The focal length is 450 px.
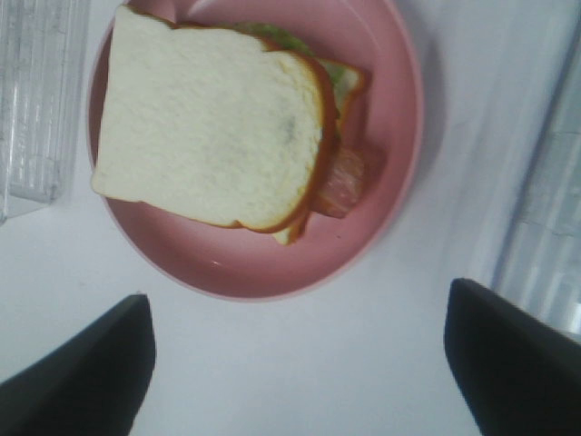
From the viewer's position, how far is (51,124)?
333 millimetres

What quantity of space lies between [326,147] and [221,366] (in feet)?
0.59

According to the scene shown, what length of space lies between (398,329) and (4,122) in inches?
12.65

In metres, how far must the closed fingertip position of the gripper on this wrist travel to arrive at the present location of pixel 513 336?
0.05

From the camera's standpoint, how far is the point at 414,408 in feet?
0.91

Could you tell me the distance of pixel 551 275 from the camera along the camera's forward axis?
245 mm

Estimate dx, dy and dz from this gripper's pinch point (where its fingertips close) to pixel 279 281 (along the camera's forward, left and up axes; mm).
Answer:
(153, 7, -17)

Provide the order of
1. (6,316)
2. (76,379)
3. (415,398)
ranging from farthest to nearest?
(6,316) → (415,398) → (76,379)

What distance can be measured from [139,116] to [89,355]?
0.607 ft

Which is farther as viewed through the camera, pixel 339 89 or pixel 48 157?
pixel 48 157

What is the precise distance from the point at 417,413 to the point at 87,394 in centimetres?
24.2

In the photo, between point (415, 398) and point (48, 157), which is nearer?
point (415, 398)

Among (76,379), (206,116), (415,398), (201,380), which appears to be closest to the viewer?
(76,379)

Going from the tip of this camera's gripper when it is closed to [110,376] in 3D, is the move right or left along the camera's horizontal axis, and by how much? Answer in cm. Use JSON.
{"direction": "left", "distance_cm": 3.7}

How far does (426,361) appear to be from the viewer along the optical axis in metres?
0.27

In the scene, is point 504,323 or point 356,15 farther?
point 356,15

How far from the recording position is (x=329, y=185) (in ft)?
0.79

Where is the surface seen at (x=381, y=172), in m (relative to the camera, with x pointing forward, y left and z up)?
(0.252, -0.050, 0.016)

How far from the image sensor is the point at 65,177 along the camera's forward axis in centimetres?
33.6

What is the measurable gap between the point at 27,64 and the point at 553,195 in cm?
35.3

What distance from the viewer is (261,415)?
0.31m

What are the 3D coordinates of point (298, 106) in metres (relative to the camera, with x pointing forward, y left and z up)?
(0.219, -0.004, 0.046)

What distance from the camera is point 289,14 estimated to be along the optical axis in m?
0.26

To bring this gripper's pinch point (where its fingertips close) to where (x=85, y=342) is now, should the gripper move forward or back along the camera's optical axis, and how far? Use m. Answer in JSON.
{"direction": "back", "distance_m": 0.030}

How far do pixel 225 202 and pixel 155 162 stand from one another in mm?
47

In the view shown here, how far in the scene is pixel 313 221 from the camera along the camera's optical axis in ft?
0.91

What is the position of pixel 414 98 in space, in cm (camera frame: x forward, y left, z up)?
(22.8, -6.2, 5.2)
